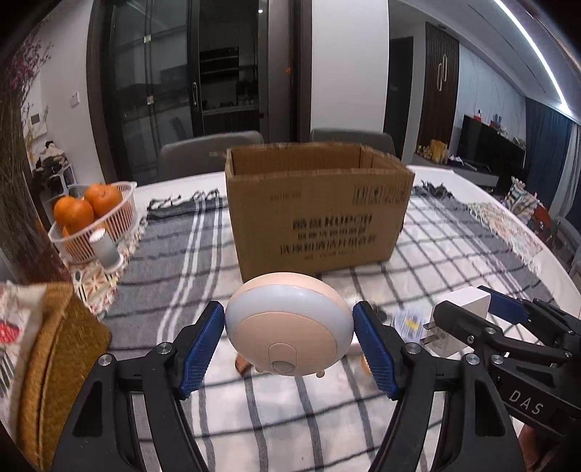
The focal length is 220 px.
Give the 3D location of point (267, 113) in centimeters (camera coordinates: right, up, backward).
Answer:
(-15.5, 99.4, -144.9)

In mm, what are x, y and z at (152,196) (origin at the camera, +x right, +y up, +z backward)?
(-386, 144, -539)

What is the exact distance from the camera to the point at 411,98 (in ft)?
6.976

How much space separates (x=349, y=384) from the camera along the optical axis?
19.2 centimetres

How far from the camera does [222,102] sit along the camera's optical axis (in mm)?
2848

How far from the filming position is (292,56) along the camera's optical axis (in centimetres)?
114.4

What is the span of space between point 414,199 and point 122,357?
0.678 metres

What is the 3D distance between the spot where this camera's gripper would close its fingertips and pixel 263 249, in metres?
0.137

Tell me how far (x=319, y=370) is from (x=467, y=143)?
3757mm

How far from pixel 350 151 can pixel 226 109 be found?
10.354 ft

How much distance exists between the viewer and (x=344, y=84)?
1.177 metres

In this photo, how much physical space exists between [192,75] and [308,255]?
1494 mm

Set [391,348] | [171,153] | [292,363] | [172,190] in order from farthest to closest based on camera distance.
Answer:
[171,153] → [172,190] → [292,363] → [391,348]

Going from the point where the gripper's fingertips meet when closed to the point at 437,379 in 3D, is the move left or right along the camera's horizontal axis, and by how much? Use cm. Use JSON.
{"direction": "right", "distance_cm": 5.5}

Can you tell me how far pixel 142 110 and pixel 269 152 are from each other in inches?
58.29

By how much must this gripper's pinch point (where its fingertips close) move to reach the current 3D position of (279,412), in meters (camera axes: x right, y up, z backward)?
(-0.008, -0.124, -0.040)

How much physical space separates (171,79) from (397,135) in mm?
2869

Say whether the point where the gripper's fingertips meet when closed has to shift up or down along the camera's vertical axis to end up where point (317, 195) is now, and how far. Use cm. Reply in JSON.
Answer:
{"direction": "up", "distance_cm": 8.9}

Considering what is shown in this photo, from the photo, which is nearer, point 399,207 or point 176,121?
point 399,207

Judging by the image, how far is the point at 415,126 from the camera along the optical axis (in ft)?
7.335

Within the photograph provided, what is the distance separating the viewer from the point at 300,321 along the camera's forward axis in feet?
0.319

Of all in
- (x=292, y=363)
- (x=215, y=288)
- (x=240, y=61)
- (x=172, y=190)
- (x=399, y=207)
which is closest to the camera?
(x=292, y=363)

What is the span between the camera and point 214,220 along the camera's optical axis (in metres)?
0.425

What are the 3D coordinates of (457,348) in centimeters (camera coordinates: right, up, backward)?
(12.4, -7.4, -11.6)

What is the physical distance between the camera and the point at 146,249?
35.3 cm

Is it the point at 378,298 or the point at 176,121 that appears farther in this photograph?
the point at 176,121
